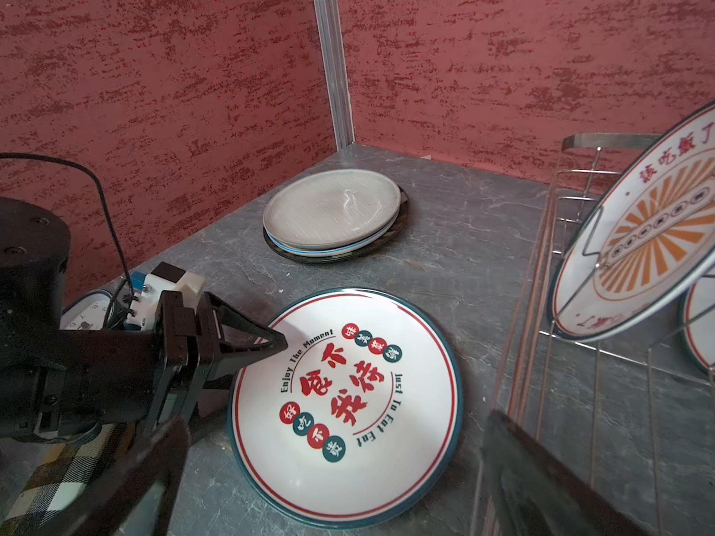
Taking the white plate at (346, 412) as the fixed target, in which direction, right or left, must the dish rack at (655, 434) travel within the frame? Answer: left
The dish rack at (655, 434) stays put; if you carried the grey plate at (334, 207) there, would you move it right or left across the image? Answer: right
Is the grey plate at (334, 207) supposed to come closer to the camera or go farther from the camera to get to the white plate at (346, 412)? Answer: closer
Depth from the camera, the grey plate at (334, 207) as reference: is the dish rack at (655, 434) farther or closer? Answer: closer
